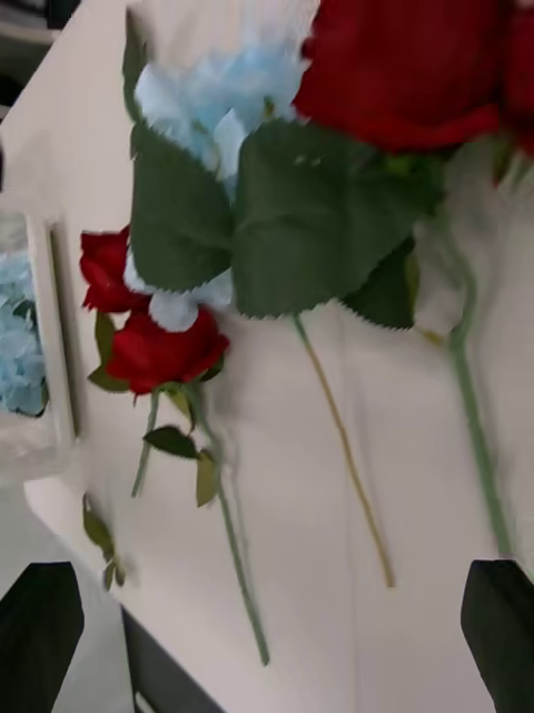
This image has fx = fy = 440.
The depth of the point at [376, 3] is 148 mm.
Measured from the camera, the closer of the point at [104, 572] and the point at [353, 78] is the point at [353, 78].
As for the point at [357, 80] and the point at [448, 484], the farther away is the point at [448, 484].
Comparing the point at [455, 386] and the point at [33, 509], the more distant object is the point at [33, 509].
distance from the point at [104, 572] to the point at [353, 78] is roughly 644 mm
